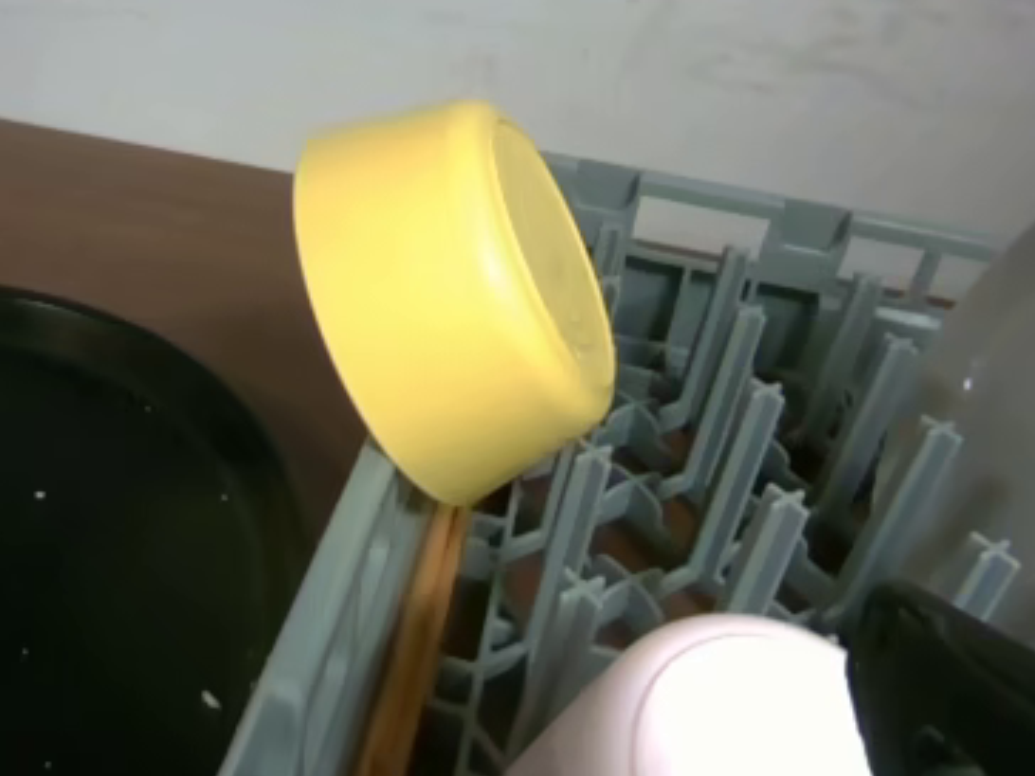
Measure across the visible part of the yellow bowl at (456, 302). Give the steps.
Actual size ≈ 9.3 cm
Opposite edges: (381, 120), (527, 469)
Apparent size = √((527 - 381)² + (469 - 120)²) = 378 px
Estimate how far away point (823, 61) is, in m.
0.55
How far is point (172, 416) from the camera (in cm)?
38.3
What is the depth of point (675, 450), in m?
0.40
